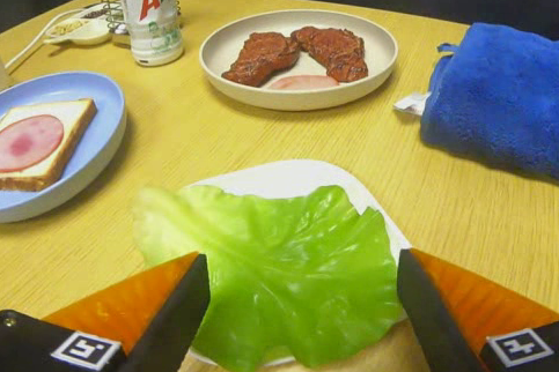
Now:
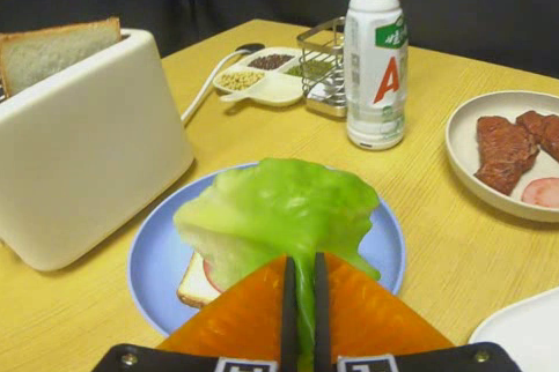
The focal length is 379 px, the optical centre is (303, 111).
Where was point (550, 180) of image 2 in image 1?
[301, 77]
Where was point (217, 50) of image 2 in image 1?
[63, 10]
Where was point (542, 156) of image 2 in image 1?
[304, 59]
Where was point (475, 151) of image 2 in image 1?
[234, 58]
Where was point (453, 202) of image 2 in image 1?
[201, 100]
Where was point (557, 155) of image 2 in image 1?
[318, 57]
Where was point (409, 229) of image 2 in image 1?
[148, 122]
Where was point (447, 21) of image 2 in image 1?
out of view
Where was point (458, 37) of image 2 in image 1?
out of view
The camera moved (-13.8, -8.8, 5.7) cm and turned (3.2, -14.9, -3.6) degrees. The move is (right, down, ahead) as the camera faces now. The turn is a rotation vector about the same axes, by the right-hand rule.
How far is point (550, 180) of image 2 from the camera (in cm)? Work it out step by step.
Same point in image 1: (301, 77)
Lens distortion: too large to triangulate
Estimated depth ≈ 29.7 cm
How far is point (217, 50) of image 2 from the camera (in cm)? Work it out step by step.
Same point in image 1: (63, 10)
Lens distortion: too large to triangulate
Estimated depth ≈ 73.6 cm
